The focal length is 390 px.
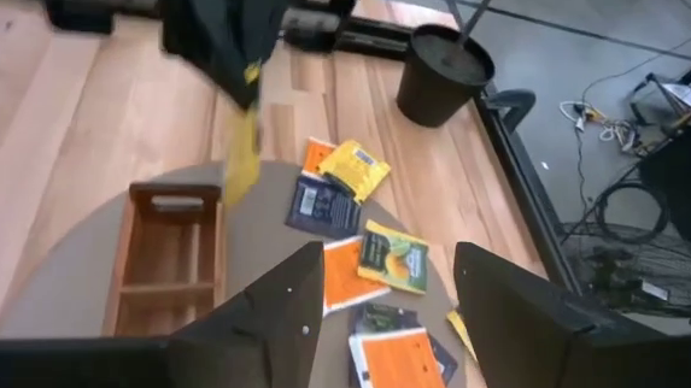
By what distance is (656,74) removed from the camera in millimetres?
2882

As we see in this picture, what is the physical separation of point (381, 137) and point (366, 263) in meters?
0.19

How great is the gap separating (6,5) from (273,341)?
2.002 ft

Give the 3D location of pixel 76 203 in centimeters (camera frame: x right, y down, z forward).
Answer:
(-24.2, 0.8, 35.6)

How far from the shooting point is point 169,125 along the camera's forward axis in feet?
1.42

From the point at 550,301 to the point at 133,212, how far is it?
31.8 cm

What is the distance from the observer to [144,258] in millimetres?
337

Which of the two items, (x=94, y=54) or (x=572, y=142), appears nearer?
(x=94, y=54)

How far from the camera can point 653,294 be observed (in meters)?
1.05

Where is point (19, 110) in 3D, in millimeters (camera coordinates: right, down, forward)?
(-323, -83, 393)

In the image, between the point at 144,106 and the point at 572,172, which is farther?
the point at 572,172

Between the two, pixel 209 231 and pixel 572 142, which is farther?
pixel 572 142

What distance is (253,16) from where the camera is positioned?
0.754ft

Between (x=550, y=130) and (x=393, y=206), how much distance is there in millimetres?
2048

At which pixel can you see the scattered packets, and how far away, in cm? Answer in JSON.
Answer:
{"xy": [373, 268], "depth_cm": 38.9}

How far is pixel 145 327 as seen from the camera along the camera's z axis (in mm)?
308

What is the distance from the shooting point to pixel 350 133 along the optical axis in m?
0.50

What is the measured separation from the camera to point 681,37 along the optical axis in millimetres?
3605
